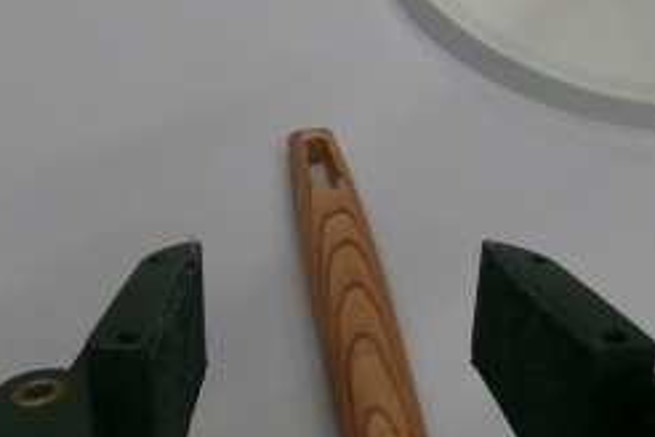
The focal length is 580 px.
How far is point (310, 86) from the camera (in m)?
0.22
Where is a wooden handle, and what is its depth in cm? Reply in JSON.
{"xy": [379, 417], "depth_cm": 14.2}
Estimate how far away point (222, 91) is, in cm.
21.5
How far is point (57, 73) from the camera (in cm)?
21.8
